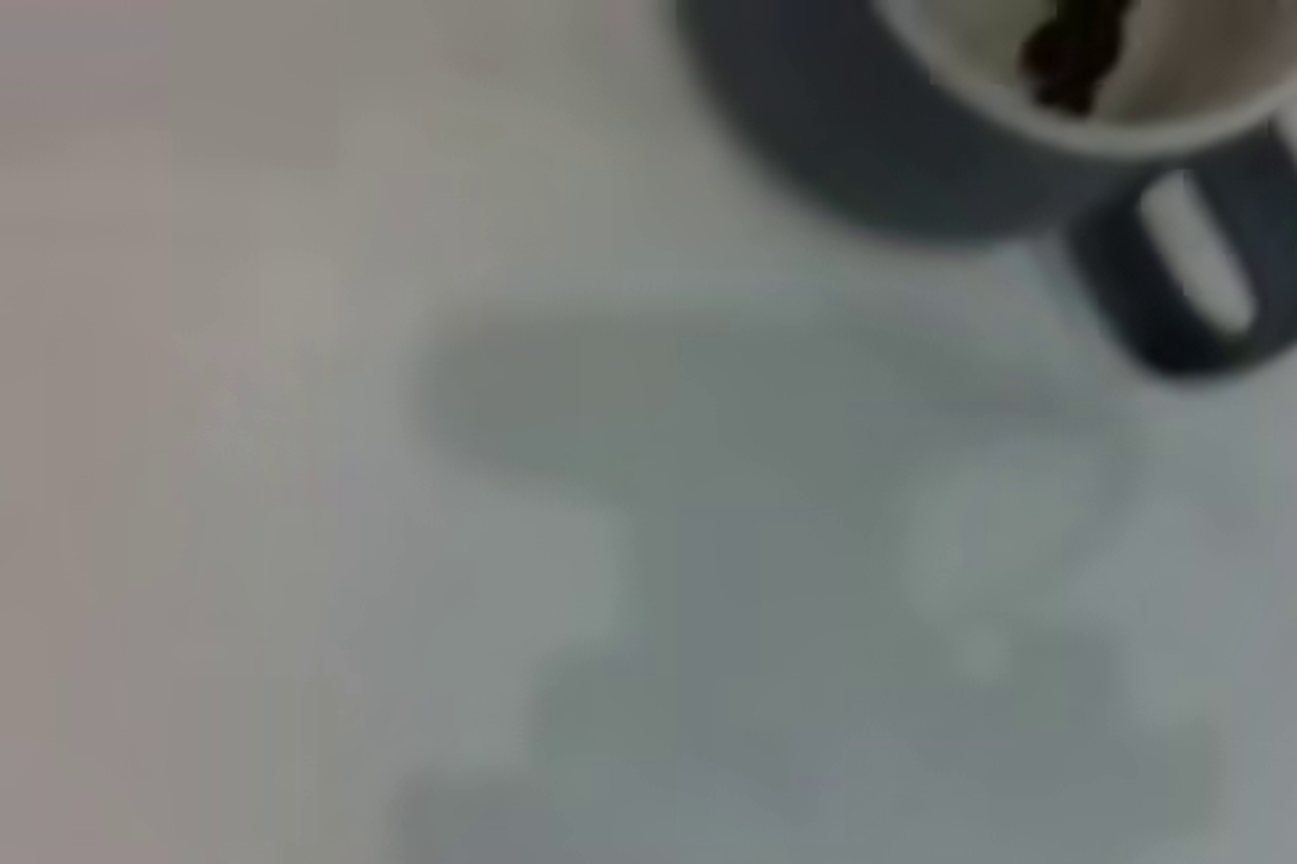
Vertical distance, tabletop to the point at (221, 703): 0 in
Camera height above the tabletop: 11 in
